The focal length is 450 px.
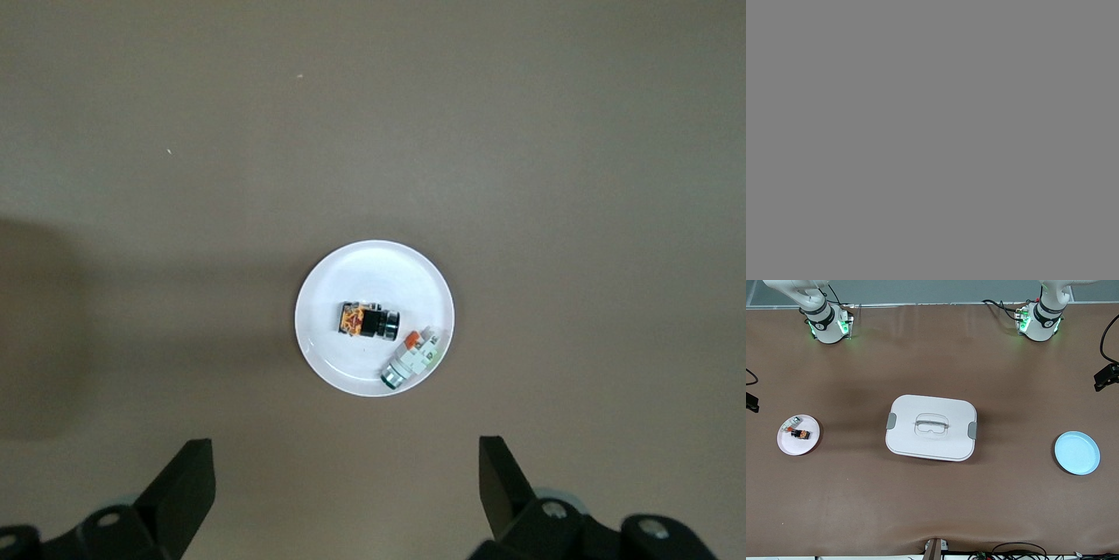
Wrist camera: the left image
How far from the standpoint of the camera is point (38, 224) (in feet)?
1.640

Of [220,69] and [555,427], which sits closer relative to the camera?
[220,69]

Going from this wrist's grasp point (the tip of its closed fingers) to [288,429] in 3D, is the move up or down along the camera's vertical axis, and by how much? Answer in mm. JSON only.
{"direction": "down", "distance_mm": 121}

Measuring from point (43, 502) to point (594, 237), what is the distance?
0.742 meters

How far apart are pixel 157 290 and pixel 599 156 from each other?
54.0 cm

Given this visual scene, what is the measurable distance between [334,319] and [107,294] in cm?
26.1

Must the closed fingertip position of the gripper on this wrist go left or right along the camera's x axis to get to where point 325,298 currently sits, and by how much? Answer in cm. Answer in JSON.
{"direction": "left", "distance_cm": 4.7}

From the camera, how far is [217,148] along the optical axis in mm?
502

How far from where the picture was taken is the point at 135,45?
1.580ft

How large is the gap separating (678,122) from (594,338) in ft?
0.904

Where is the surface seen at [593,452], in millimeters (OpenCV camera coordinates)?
(283, 221, 581)

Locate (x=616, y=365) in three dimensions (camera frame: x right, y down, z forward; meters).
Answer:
(0.305, 0.105, 0.567)

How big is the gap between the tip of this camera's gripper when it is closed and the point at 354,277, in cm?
36.9

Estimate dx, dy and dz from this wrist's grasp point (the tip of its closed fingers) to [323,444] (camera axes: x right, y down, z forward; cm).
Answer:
(-5.4, 14.2, 39.2)

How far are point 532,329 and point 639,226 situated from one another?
17.9 centimetres

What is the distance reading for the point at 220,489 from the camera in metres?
0.555

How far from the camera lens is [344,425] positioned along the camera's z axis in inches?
21.83

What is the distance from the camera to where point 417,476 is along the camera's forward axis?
57.0 centimetres

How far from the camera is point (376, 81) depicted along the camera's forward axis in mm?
503

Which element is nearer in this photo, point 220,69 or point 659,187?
point 220,69

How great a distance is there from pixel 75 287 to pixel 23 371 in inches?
4.70

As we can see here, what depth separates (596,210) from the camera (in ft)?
1.767

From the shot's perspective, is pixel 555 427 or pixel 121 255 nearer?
pixel 121 255

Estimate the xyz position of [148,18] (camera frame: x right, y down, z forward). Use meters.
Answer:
(-0.243, -0.283, 0.479)

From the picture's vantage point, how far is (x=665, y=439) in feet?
1.919
